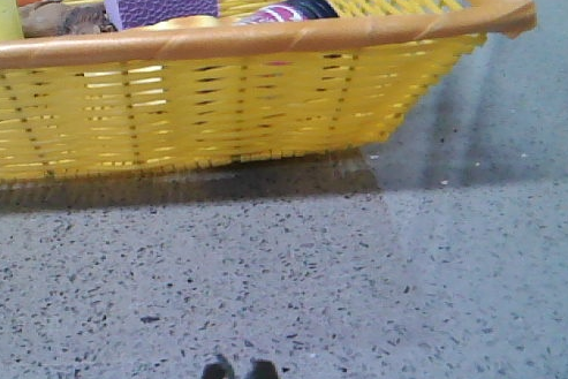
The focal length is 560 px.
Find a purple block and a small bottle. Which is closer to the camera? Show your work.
Purple block: pixel (133, 5), depth ≈ 32.1 cm
Small bottle: pixel (298, 8), depth ≈ 26.4 cm
Comparison: 26.4 < 32.1
Answer: small bottle
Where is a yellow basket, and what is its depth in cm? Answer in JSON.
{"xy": [171, 99], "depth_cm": 20.9}
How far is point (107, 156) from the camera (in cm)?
23.8
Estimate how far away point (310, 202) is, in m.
0.245
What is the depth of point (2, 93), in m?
0.201
